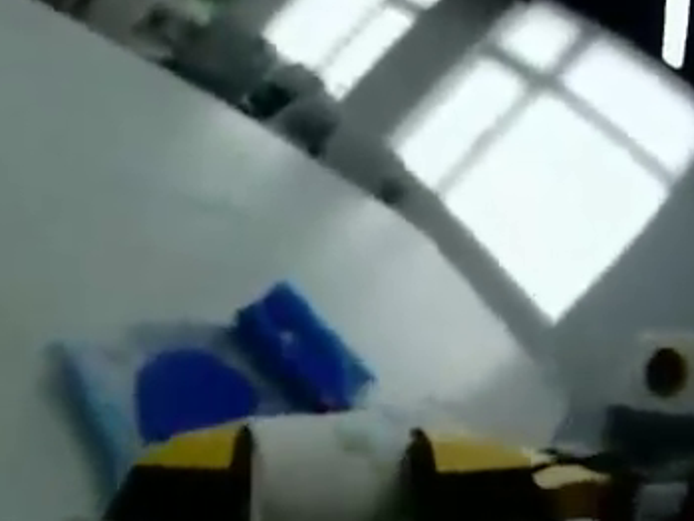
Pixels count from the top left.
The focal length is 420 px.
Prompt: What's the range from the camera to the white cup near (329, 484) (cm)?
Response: Approx. 9.7 centimetres

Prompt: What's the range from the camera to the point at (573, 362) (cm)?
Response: Approx. 204.7 centimetres

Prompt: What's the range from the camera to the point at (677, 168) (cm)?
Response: Approx. 187.5 centimetres

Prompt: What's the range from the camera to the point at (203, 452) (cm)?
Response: Approx. 9.2 centimetres

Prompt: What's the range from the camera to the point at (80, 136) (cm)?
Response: Approx. 41.6 centimetres

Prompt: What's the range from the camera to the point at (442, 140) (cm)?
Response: Approx. 273.5 centimetres

